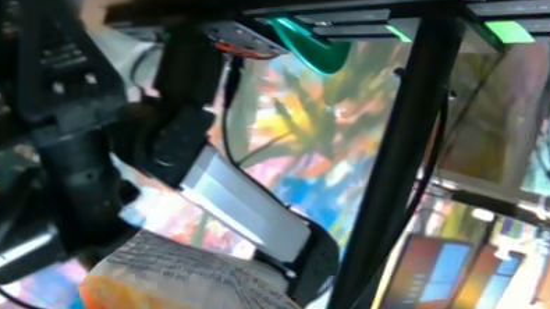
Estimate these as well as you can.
Which is the far one, the packet @ (177, 306) or point (319, 56)?
a: the packet @ (177, 306) b: point (319, 56)
b: point (319, 56)
What's the range from the camera to point (180, 36)?
a: 123.6 cm b: 71.7 cm c: 41.6 cm d: 24.1 cm
c: 41.6 cm
Judge whether point (176, 81) lies more than 100 cm away from the camera.
a: Yes b: No
b: No
how far between point (319, 302) and the packet @ (177, 306)
a: 28.4 cm b: 48.9 cm
b: 48.9 cm
Could you figure out which of point (144, 280) and point (432, 199) is farther away?
a: point (144, 280) b: point (432, 199)
b: point (432, 199)
Please determine whether point (284, 141) is closer to the camera than point (319, 302).
a: No b: Yes
a: No
I'd like to know the distance between point (432, 199) and point (144, 280).
a: 147.1 cm b: 295.4 cm
a: 147.1 cm
Now find how far point (176, 81) is from point (319, 56).
a: 13.9 cm b: 28.1 cm
a: 13.9 cm
